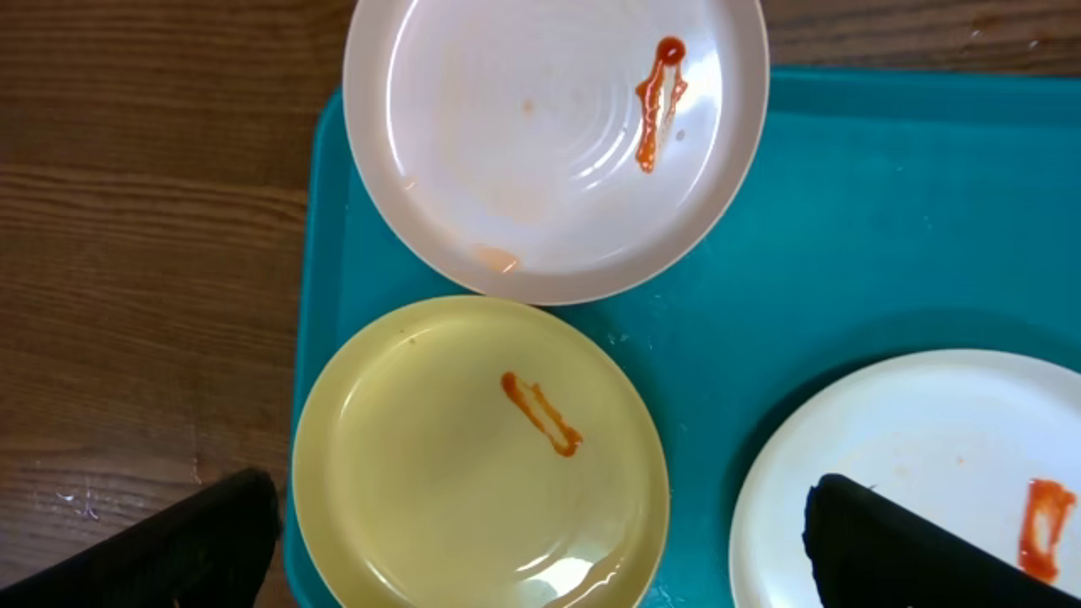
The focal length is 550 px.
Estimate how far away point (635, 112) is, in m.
0.249
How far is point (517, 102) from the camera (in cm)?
26.0
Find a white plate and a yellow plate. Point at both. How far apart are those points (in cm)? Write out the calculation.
White plate: pixel (494, 107), depth ≈ 26.2 cm
Yellow plate: pixel (482, 504), depth ≈ 27.9 cm
Offset across the image ≈ 19.6 cm
Depth offset = 27.9 − 26.2 = 1.7 cm
Total distance = √(offset across the image² + depth offset²) = √(19.6² + 1.7²) = 19.7 cm
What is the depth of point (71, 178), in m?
0.317
